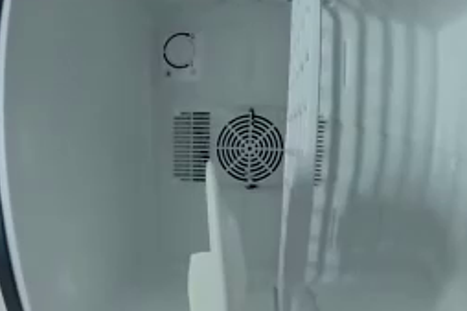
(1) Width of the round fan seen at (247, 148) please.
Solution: 8.7 cm, roughly.
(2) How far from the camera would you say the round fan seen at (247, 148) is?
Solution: Its depth is about 36.2 cm.
